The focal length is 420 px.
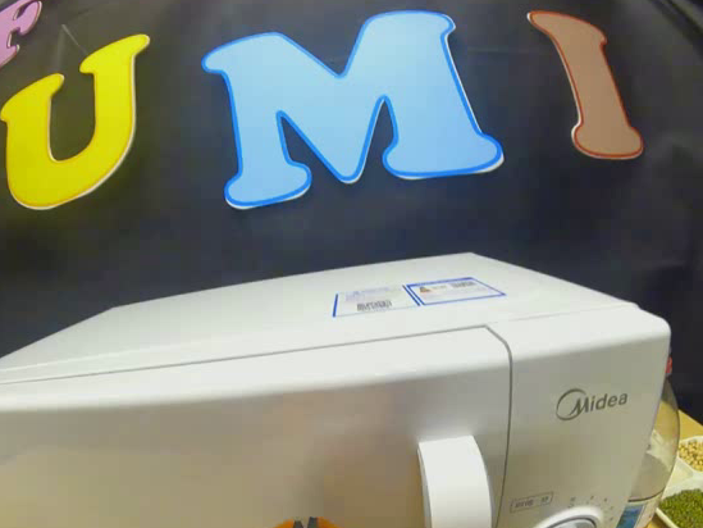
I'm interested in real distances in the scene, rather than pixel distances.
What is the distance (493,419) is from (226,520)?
0.350ft

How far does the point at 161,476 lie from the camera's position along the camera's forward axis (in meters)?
0.119

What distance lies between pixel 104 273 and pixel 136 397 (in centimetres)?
49.4

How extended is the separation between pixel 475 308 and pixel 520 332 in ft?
0.126

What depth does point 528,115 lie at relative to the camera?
48.2cm

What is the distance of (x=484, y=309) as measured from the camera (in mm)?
160

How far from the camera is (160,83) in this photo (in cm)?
50.8

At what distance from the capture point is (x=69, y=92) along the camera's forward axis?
0.511 metres

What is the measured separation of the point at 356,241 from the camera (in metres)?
0.510

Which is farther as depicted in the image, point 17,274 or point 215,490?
point 17,274

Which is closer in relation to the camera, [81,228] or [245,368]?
[245,368]

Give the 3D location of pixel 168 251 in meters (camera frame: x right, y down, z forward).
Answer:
(-0.240, -0.028, 0.523)

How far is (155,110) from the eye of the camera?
510 mm

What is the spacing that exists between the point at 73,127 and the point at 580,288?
0.673 meters

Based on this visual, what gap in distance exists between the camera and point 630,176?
48.2 centimetres

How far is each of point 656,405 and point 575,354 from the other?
4.9cm

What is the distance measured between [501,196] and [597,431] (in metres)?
0.421

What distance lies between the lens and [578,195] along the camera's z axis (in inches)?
19.26

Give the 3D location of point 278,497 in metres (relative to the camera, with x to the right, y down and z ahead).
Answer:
(-0.024, 0.090, 0.120)

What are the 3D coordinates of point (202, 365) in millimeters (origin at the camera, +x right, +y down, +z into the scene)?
(-50, 38, 131)

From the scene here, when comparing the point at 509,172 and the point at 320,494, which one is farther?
the point at 509,172
